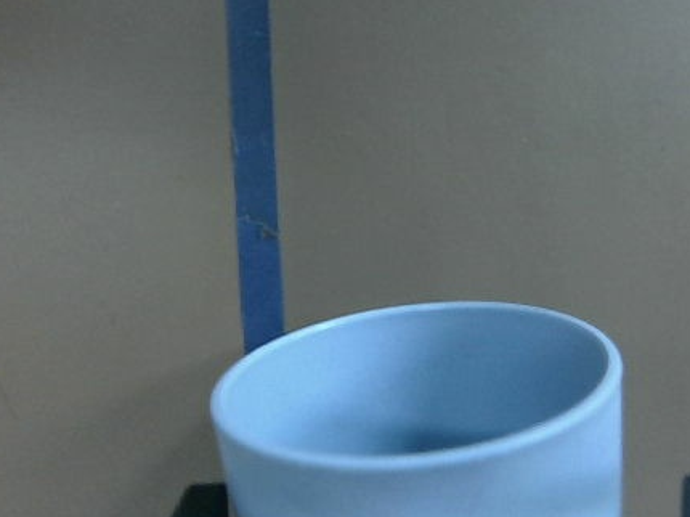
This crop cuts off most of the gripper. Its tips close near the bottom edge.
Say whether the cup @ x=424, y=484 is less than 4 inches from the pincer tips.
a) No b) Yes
b
